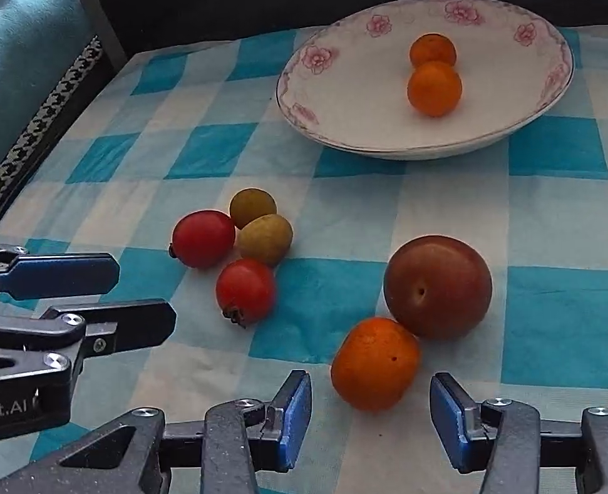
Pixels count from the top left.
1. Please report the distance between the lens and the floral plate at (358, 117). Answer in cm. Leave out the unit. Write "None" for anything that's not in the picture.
27.6
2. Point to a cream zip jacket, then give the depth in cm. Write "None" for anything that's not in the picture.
None
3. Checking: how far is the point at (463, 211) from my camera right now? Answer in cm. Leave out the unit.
21.8
